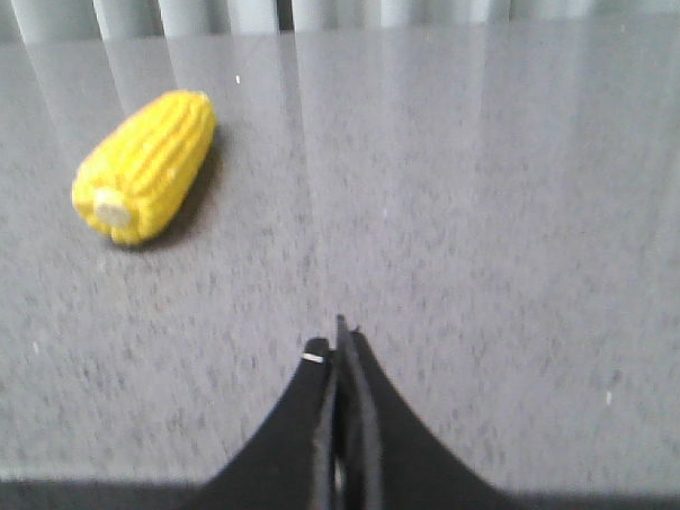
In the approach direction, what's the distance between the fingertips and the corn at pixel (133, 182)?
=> Roughly 0.165 meters.
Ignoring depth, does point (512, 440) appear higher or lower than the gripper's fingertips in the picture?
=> Lower.
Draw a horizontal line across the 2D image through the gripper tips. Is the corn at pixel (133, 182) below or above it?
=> Above.
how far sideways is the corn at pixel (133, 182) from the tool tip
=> 0.100 meters to the left.
